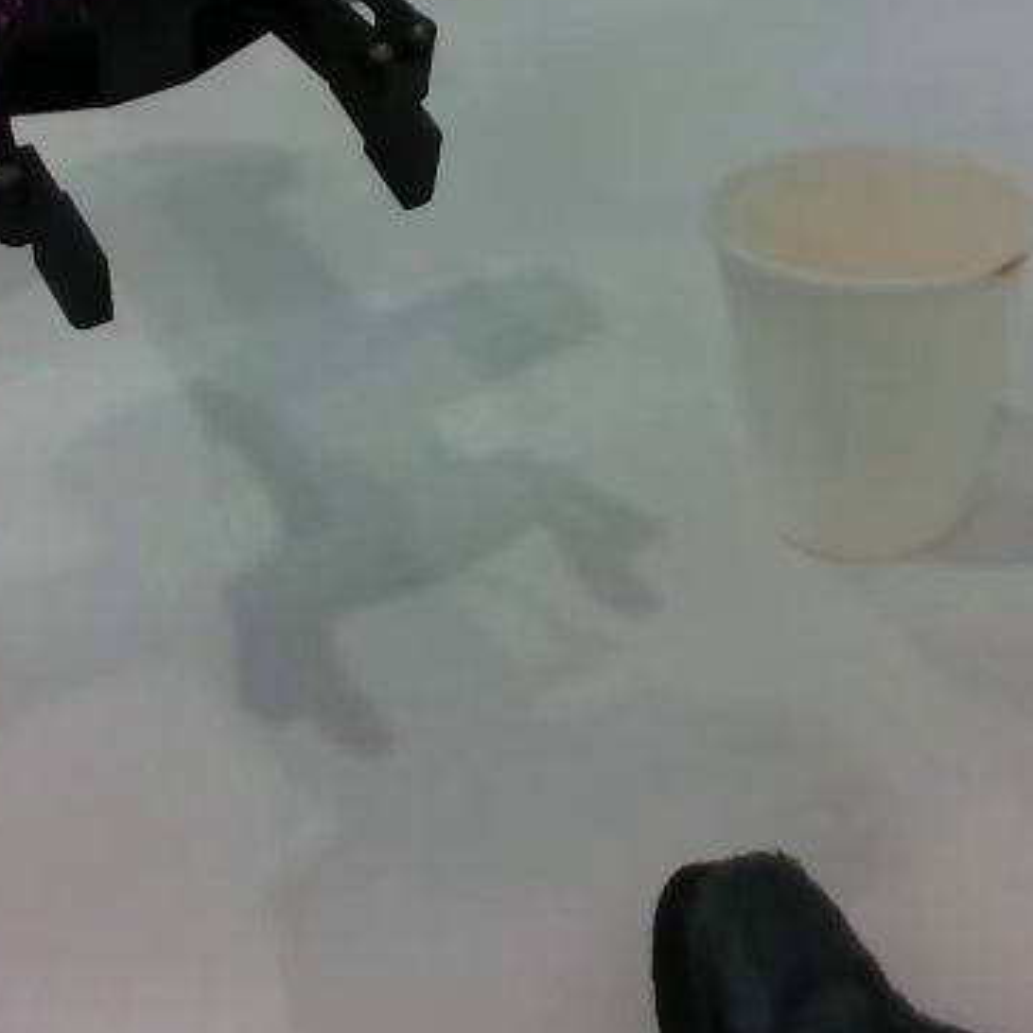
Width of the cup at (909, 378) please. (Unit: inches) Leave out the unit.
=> 2.5
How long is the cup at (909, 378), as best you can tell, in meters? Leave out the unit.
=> 0.099
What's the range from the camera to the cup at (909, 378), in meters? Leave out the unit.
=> 0.384
